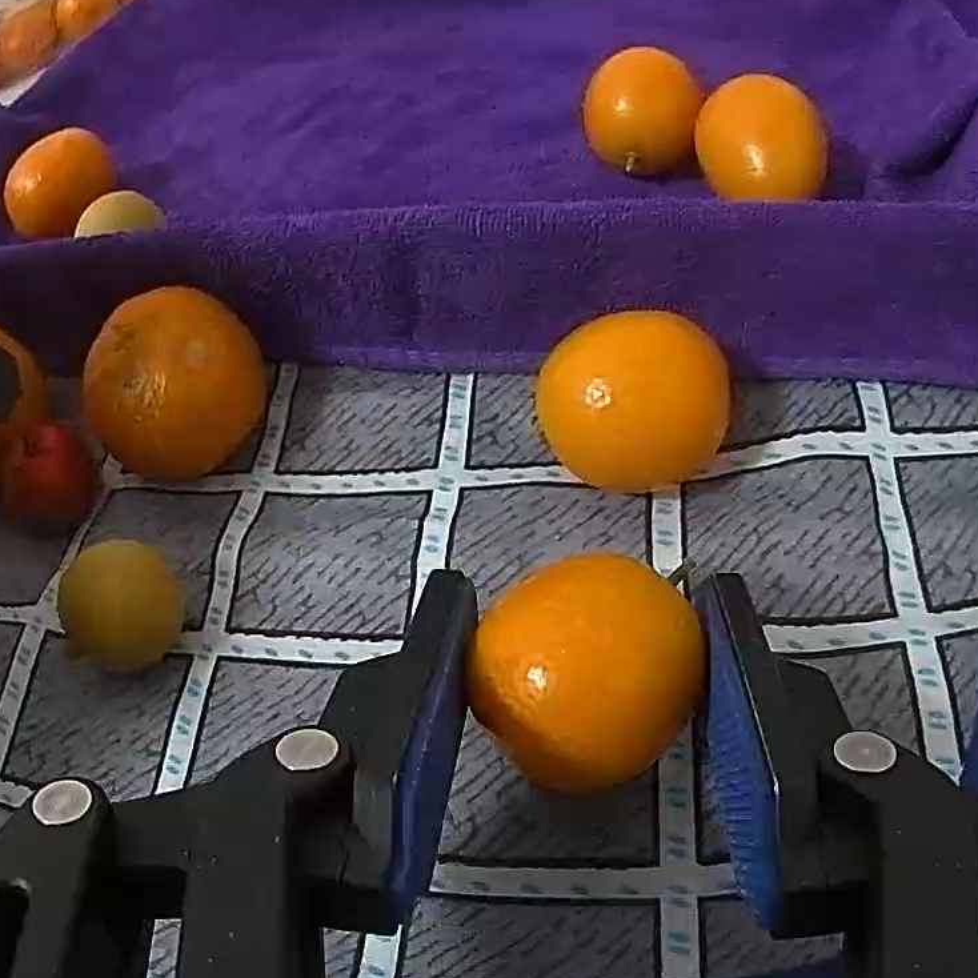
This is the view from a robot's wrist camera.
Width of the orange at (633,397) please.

1.3 in

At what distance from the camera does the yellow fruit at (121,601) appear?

4.9 in

